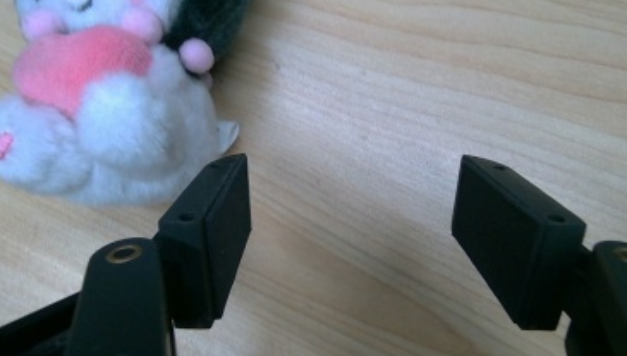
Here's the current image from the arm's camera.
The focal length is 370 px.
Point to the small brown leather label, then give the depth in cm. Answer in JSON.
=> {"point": null, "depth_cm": null}
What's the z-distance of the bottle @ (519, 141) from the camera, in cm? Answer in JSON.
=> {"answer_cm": null}
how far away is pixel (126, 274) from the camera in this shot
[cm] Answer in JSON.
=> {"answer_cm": 6.1}
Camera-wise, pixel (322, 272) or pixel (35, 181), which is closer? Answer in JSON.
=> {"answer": "pixel (35, 181)"}
